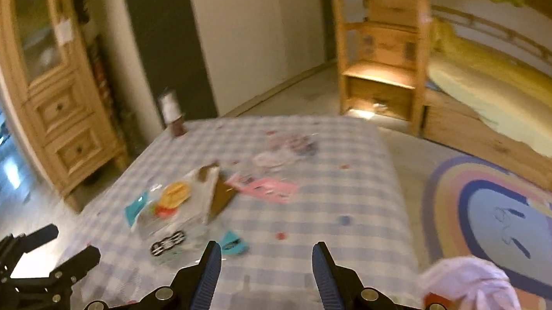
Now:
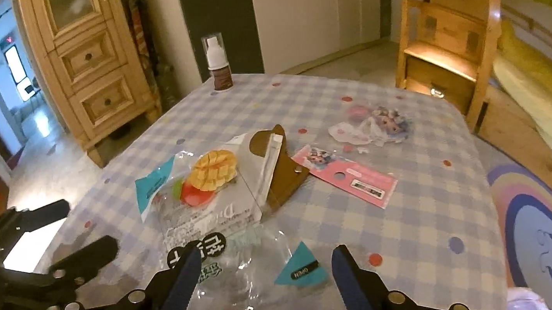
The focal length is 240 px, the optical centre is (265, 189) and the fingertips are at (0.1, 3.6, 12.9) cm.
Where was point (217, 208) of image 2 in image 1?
[179, 217]
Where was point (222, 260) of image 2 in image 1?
[183, 246]
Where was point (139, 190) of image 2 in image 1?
[127, 213]
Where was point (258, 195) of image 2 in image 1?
[203, 207]
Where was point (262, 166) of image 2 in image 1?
[204, 189]
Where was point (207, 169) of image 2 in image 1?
[170, 195]
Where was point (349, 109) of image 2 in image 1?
[271, 140]
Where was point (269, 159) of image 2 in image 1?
[209, 184]
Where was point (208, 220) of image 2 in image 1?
[174, 224]
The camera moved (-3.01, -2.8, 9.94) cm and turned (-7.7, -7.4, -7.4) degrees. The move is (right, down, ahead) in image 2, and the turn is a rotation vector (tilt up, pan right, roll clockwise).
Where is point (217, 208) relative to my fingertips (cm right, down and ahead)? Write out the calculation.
Same point in image 1: (179, 217)
Lens distortion: small
Without the rotation = (179, 217) rotated by (7.7, 7.4, 7.4) degrees = (212, 175)
Disparity in y = 175 - 208 = -33 px
Pixels from centre = 175 - 189 = -14 px
Depth = (focal length × move down - pixels from centre × move ahead) / disparity = (240 × (-2.8) - (-14) × 9.94) / (-33) = (-672 - (-139.16)) / (-33) = -532.84 / (-33) = 16.1 cm
Right of the camera = (x - centre x) × depth / focal length = (217 - 265) × 16.1 / 240 = -3.2 cm
Down from the camera = (y - centre y) × depth / focal length = (208 - 189) × 16.1 / 240 = 1.3 cm
Offset = (right, down, depth) - fingertips = (-3.2, 1.3, 16.1) - (0.1, 3.6, 12.9) = (-3.3, -2.3, 3.2) cm
Between the fingers? no
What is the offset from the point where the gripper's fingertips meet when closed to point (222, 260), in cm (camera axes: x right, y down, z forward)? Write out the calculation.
Same point in image 1: (183, 246)
Lens distortion: small
Without the rotation = (183, 246) rotated by (7.7, 7.4, 7.4) degrees = (213, 203)
Disparity in y = 203 - 260 = -57 px
Pixels from centre = 203 - 189 = 14 px
Depth = (focal length × move down - pixels from centre × move ahead) / disparity = (240 × (-2.8) - 14 × 9.94) / (-57) = (-672 - 139.16) / (-57) = -811.16 / (-57) = 14.2 cm
Right of the camera ≈ -2.7 cm
Down from the camera ≈ 4.4 cm
Offset = (right, down, depth) - fingertips = (-2.7, 4.4, 14.2) - (0.1, 3.6, 12.9) = (-2.8, 0.8, 1.3) cm
Between the fingers? maybe
